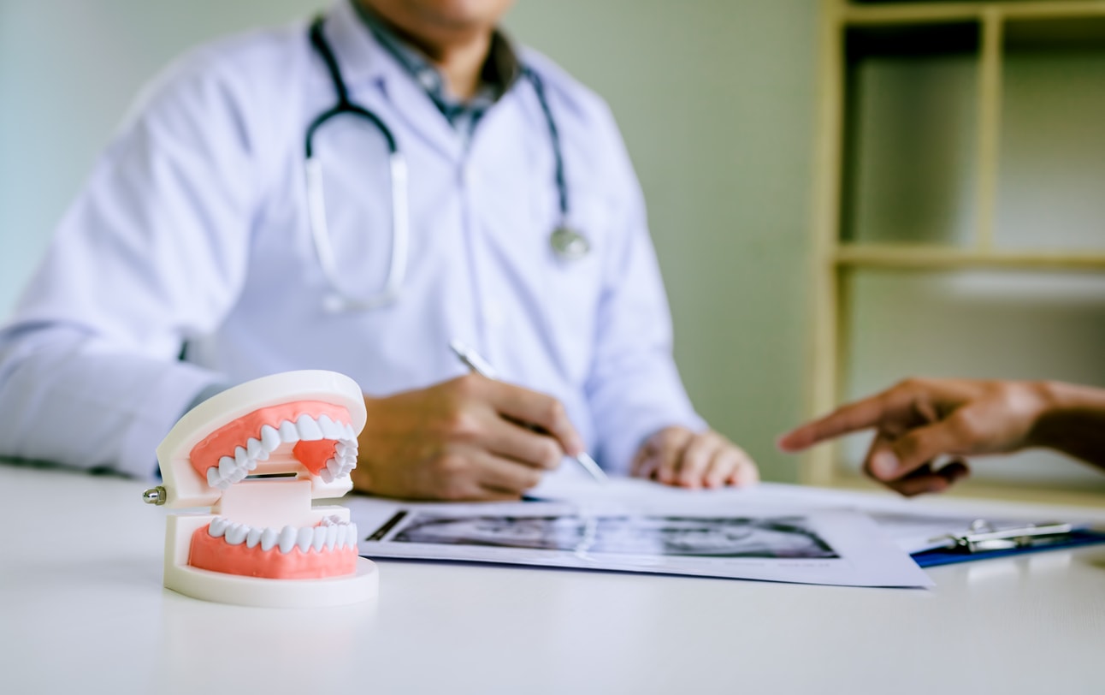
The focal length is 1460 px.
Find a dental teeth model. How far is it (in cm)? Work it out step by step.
Pixel: (267, 495)
Endpoints: (251, 603), (284, 373)
Size in pixels = √((284 - 251)² + (603 - 373)²) = 232 px
Actual size ≈ 10.0 cm
Depth = focal length × actual size / size in pixels = 1460 × 10.0 / 232 = 62.9 cm
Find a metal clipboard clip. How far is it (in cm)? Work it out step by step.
Pixel: (1006, 536)
Endpoints: (933, 541), (1075, 529)
Size in pixels = √((1075 - 933)² + (541 - 529)²) = 143 px
Actual size ≈ 7.7 cm
Depth = focal length × actual size / size in pixels = 1460 × 7.7 / 143 = 78.6 cm
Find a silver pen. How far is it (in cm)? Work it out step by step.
Pixel: (493, 374)
Endpoints: (450, 341), (605, 480)
Size in pixels = √((605 - 450)² + (480 - 341)²) = 208 px
Actual size ≈ 13.7 cm
Depth = focal length × actual size / size in pixels = 1460 × 13.7 / 208 = 96.2 cm
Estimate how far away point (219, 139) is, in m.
1.191
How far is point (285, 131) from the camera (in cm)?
124.5
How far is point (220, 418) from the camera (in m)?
0.616
